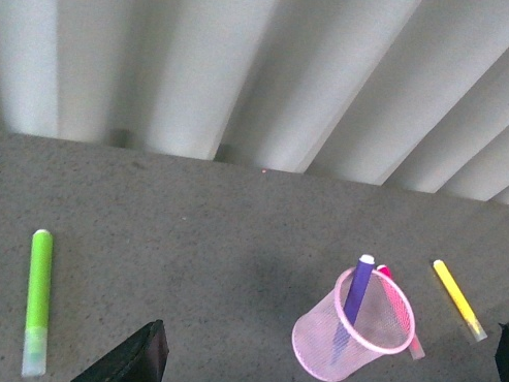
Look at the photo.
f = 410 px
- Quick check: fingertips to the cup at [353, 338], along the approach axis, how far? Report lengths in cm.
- Around 19.0 centimetres.
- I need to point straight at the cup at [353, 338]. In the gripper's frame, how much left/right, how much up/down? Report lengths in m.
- 0.045 metres right and 0.169 metres down.
